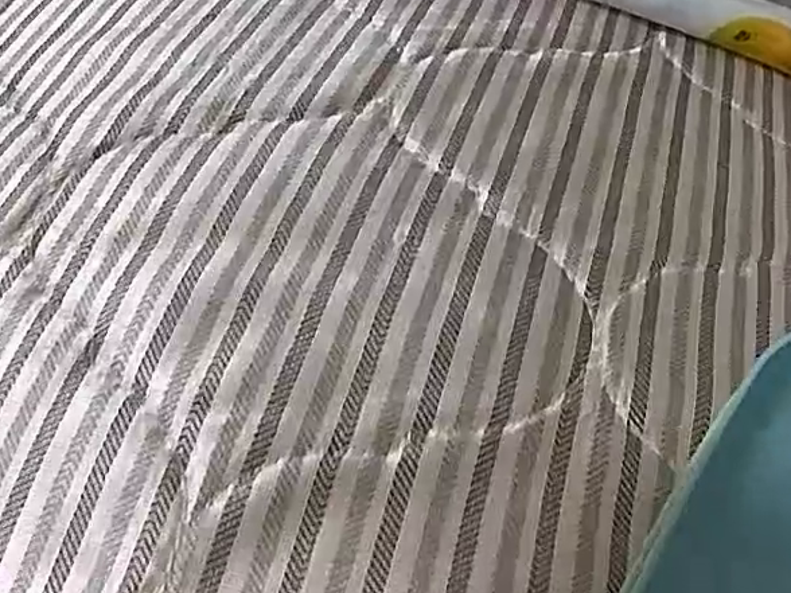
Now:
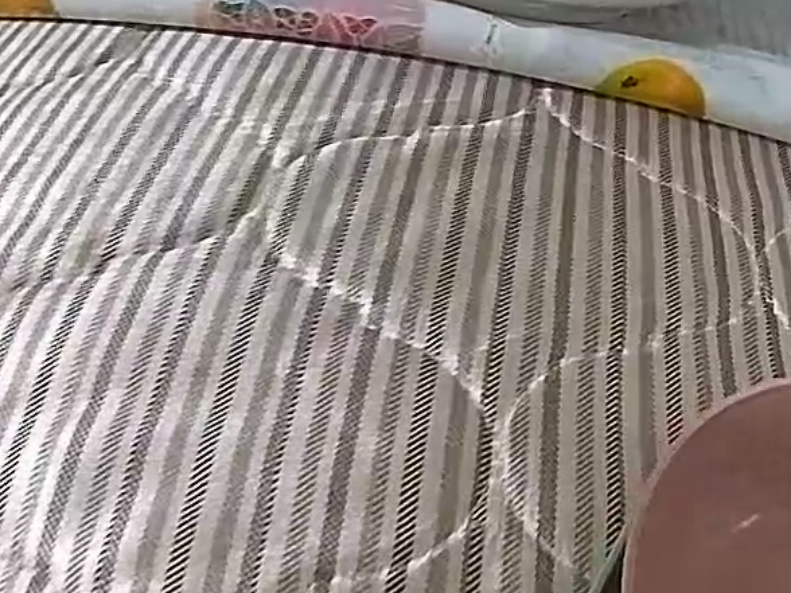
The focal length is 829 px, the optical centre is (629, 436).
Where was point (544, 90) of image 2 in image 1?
[659, 33]
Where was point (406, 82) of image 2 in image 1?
[532, 7]
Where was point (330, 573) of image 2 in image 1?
[427, 426]
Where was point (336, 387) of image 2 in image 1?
[450, 262]
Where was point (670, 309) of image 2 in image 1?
[764, 242]
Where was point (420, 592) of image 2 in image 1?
[512, 455]
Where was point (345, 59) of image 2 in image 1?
out of view
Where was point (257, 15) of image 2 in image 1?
out of view
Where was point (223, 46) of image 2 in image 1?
out of view
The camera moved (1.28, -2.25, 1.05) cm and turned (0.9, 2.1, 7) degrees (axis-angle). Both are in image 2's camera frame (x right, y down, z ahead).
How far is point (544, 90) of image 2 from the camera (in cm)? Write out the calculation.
In image 1: (659, 33)
Lens distortion: too large to triangulate
Depth ~ 27.6 cm
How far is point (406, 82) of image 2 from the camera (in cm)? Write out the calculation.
In image 1: (532, 7)
Lens distortion: too large to triangulate
Depth ~ 25.7 cm
